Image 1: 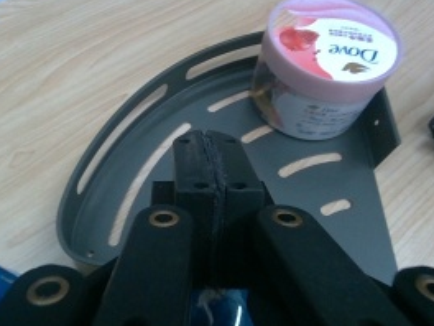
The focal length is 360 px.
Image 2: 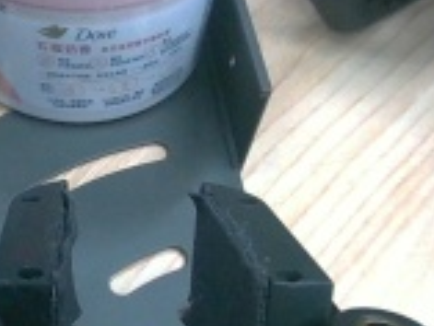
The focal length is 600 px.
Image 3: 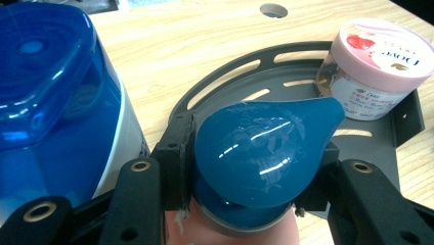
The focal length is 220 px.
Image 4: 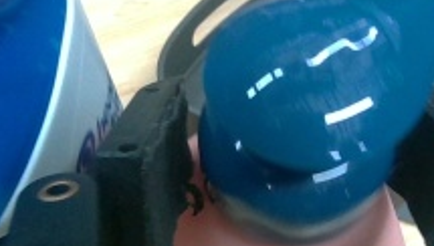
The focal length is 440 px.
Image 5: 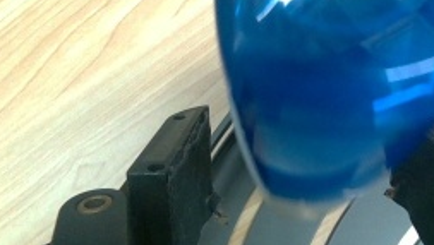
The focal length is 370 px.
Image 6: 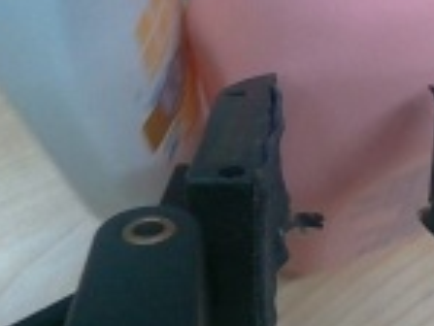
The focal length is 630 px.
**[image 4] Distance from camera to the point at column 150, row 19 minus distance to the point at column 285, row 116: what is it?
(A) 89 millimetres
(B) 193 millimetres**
B

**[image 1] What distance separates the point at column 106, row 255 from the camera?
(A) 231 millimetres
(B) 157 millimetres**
A

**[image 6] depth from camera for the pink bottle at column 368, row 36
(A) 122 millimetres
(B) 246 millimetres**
A

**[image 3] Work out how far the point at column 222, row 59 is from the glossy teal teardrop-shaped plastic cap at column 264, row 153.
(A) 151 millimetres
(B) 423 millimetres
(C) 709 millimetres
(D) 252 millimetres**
D

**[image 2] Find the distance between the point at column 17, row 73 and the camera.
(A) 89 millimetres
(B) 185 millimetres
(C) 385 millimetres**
B

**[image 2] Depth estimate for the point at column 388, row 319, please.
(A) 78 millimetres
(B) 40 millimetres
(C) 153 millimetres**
A

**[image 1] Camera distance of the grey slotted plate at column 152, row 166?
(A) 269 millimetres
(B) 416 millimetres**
A

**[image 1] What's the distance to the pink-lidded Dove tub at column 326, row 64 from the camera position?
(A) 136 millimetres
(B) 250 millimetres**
B

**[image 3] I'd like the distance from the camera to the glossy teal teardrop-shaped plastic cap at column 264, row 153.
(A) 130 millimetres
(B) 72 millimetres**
B

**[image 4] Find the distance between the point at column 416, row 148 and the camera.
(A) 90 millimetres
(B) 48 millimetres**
A

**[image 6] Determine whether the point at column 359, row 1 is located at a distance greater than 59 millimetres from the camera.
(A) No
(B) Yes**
B

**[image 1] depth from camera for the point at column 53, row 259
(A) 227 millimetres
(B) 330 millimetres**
A

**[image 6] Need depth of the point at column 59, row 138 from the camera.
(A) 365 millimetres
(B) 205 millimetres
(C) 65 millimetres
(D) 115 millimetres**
D

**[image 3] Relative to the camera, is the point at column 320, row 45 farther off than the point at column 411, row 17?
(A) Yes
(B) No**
B

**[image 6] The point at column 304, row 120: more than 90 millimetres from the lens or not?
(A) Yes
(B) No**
A

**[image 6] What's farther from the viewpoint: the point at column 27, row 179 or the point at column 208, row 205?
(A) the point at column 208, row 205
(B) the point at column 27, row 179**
B

